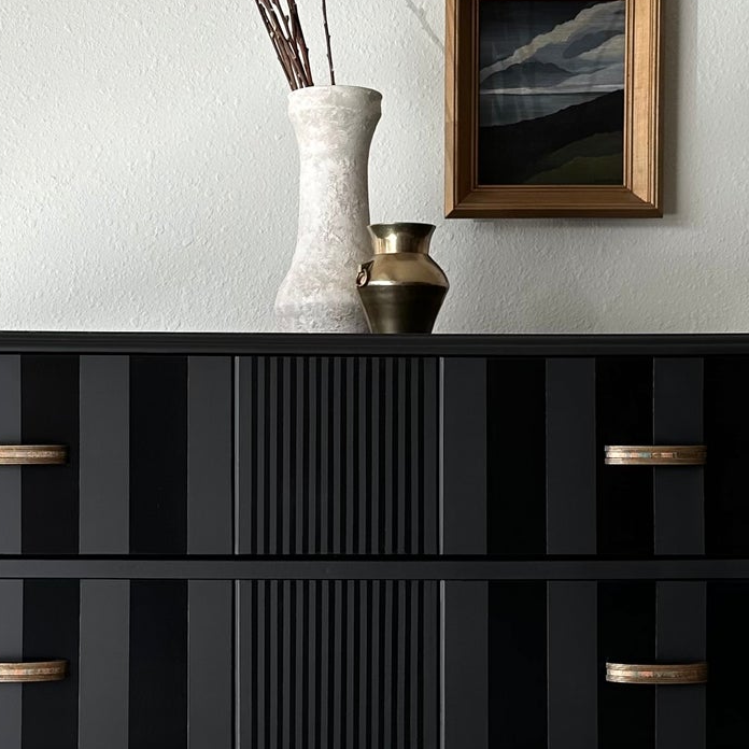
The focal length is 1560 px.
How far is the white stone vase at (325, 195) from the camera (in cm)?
180.2
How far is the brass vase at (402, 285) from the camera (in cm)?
171.3
